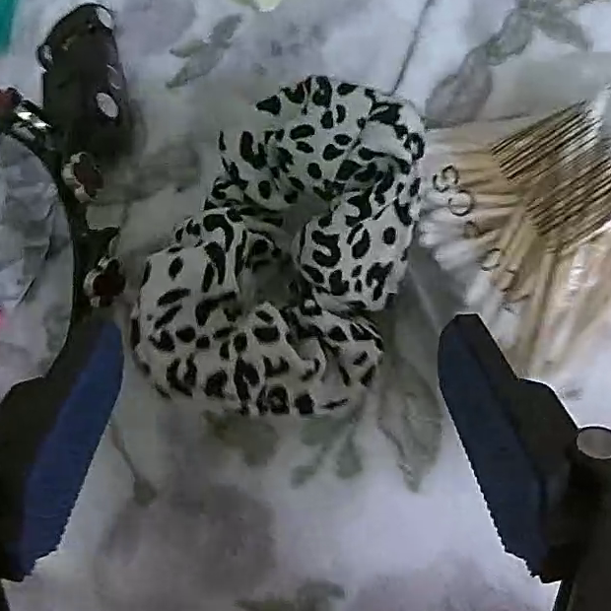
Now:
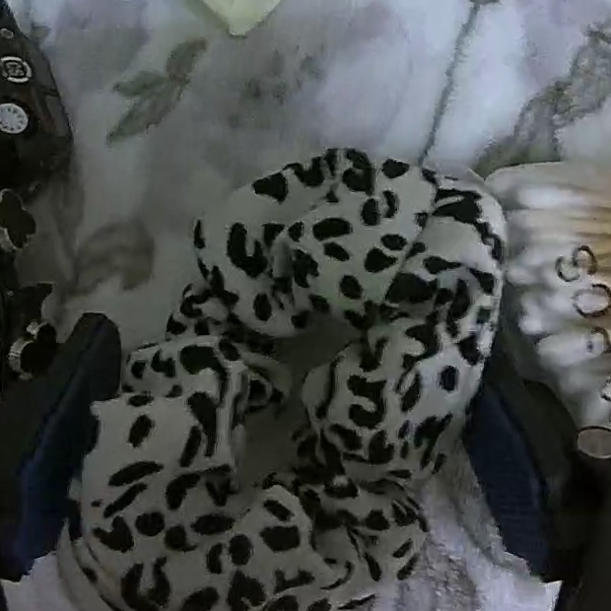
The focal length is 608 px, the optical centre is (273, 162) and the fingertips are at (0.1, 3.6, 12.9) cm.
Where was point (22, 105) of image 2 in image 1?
[113, 96]
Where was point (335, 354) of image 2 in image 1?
[309, 218]
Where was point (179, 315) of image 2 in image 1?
[211, 198]
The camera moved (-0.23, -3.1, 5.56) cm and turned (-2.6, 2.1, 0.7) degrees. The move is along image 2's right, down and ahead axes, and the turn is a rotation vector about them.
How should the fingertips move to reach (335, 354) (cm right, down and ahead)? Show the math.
Same point in image 1: (309, 218)
Lens distortion: small
Corrected for the turn = (309, 218) rotated by (2.6, -2.1, -0.7) degrees = (287, 190)
Disparity in y = 190 - 354 = -164 px
Pixels from centre = 190 - 162 = 28 px
Depth = (focal length * move down - pixels from centre * move ahead) / disparity = (608 * (-3.1) - 28 * 5.56) / (-164) = (-1884.8 - 155.68) / (-164) = -2040.48 / (-164) = 12.4 cm
Right of the camera ~ 1.3 cm
Down from the camera ~ 4.1 cm
From the fingertips = (right, down, depth) - fingertips = (1.3, 4.1, 12.4) - (0.1, 3.6, 12.9) = (1.2, 0.5, -0.5) cm
Is that point where the fingertips would close? yes
